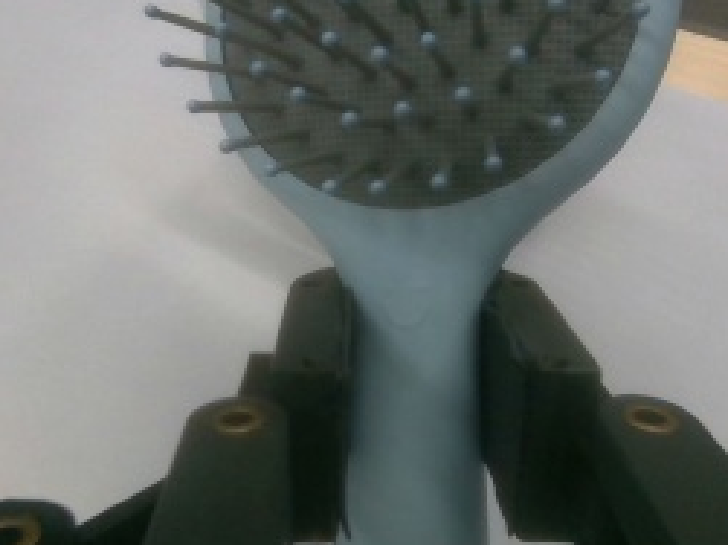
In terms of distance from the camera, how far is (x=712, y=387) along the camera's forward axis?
8.62 inches

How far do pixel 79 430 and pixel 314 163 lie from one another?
17.4 centimetres

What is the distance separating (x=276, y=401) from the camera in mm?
74

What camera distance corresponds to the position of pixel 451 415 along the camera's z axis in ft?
0.29

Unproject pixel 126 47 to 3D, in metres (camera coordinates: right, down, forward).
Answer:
(-0.145, -0.137, 0.381)

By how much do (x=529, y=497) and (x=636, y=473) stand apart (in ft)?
0.06

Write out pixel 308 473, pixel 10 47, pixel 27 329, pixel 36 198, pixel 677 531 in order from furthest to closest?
pixel 10 47
pixel 36 198
pixel 27 329
pixel 308 473
pixel 677 531

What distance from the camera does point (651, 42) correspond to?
0.08m

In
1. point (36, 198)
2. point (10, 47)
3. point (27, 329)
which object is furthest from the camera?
point (10, 47)

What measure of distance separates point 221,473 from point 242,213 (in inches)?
9.09

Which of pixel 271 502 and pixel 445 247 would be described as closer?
pixel 271 502

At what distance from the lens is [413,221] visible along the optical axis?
0.293 ft

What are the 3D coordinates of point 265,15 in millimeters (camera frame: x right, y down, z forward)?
(-14, -35, 86)

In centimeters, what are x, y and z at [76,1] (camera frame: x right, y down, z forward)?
(-19.4, -18.3, 42.1)

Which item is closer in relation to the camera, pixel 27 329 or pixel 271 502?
pixel 271 502

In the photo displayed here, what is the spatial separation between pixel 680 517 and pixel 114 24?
430 millimetres

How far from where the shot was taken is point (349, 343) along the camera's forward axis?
82 mm

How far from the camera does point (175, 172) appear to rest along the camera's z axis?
0.997ft

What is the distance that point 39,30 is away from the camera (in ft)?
1.31

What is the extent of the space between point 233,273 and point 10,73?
222mm

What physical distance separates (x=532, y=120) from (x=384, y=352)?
38 millimetres

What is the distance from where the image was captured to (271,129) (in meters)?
0.09

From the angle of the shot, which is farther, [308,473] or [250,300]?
[250,300]
